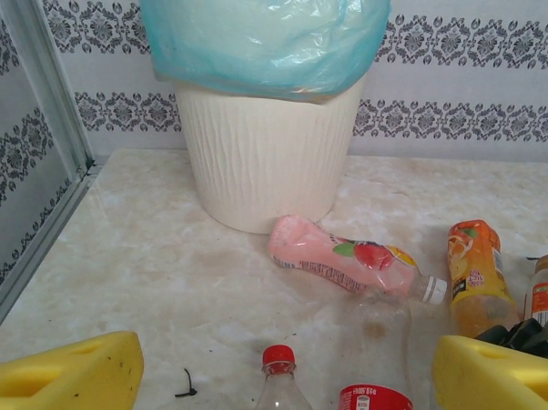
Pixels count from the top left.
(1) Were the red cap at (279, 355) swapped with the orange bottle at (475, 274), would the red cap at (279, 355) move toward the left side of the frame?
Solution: no
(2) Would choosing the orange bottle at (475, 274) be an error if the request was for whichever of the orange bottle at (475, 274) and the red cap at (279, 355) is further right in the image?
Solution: no
